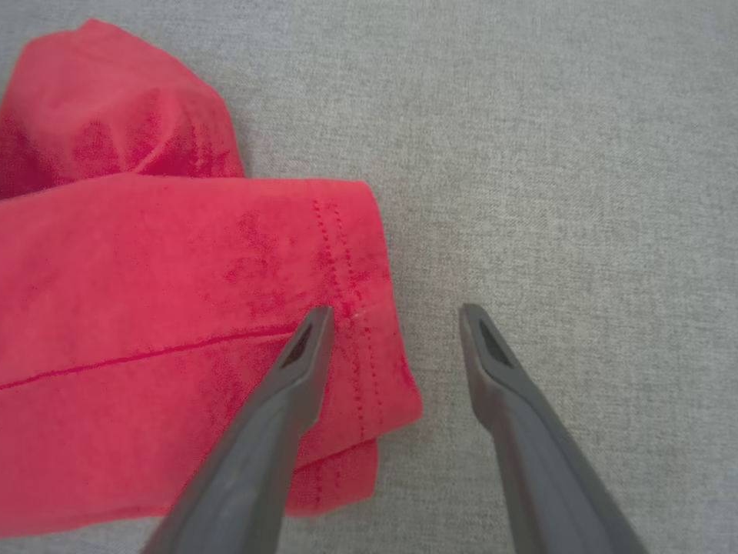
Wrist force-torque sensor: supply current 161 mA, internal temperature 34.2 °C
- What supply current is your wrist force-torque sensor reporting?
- 161 mA
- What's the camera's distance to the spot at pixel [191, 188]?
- 121 mm
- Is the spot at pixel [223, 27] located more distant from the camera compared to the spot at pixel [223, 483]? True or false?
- true
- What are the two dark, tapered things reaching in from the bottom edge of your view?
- Your gripper's fingers
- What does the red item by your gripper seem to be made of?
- Soft, velvety fabric
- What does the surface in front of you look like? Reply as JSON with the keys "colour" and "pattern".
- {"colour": "grey", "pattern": "plain, finely speckled weave"}
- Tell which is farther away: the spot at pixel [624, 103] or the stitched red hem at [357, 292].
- the spot at pixel [624, 103]
